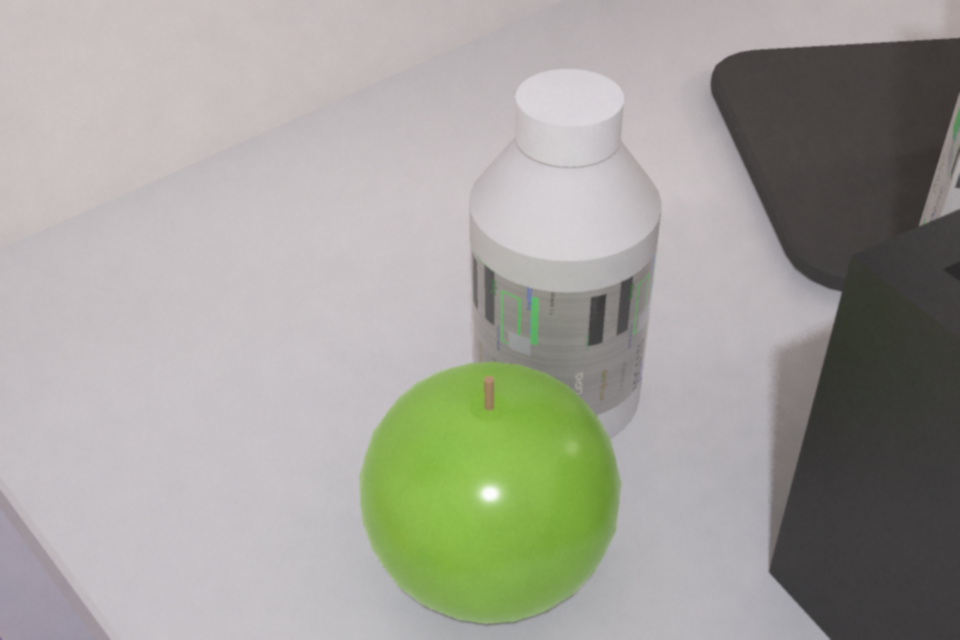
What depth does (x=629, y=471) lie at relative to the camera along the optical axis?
1.216 feet

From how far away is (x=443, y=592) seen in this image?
11.73 inches

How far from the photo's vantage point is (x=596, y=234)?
32.3 centimetres

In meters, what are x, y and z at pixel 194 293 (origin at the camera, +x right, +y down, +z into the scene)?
(-0.108, -0.010, 0.438)

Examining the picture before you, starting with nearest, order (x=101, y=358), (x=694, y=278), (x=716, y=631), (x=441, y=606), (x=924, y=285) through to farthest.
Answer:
(x=924, y=285)
(x=441, y=606)
(x=716, y=631)
(x=101, y=358)
(x=694, y=278)

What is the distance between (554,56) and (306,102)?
0.411ft

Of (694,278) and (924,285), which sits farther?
(694,278)

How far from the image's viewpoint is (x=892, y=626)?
11.67 inches

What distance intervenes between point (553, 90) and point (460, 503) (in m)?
0.118

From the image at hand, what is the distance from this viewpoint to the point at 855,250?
1.432 ft

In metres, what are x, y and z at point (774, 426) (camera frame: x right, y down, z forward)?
(0.098, 0.035, 0.384)

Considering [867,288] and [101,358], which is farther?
[101,358]

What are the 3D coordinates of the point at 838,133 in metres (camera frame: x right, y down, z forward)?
(0.153, -0.080, 0.495)

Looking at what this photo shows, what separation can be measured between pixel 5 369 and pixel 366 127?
0.192 m

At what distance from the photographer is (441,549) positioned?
0.954 feet

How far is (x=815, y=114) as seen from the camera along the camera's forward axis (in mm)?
506

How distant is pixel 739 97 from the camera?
517mm

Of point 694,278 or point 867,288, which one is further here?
point 694,278

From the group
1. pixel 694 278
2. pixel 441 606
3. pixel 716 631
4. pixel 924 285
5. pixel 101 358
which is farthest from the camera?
pixel 694 278

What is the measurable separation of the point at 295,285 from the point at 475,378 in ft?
0.492

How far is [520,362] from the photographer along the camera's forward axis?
0.354 m

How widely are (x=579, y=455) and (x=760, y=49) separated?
0.317 meters

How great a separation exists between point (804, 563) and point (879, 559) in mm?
34
